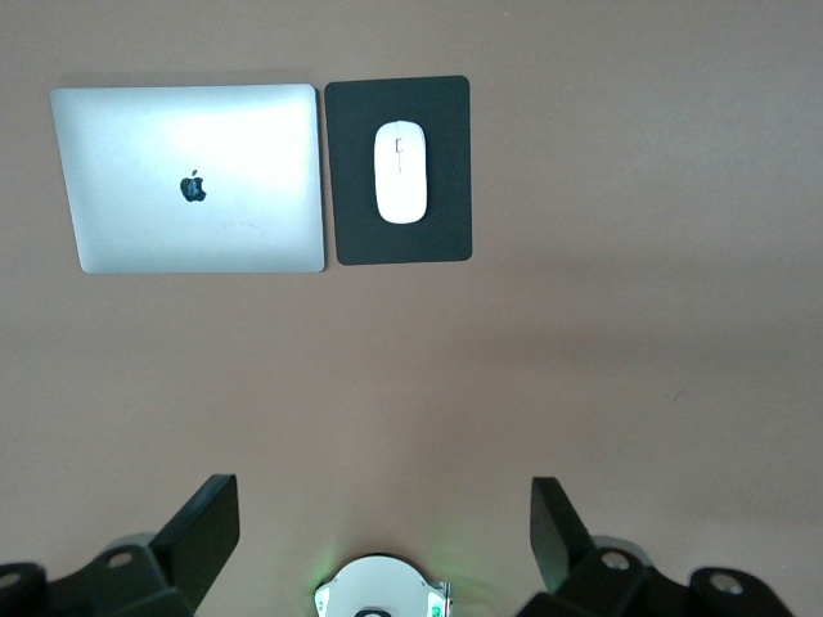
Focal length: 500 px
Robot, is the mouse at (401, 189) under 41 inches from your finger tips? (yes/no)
yes
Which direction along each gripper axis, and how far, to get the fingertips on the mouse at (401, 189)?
0.2 inches to the left, then 6.6 inches up, then 16.3 inches forward
